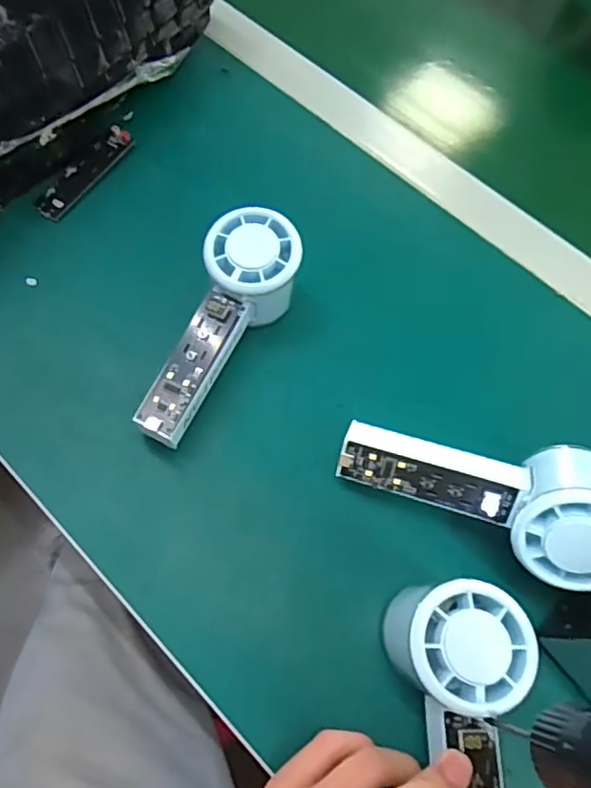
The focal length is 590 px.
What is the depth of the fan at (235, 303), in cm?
36.9
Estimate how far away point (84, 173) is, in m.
0.438
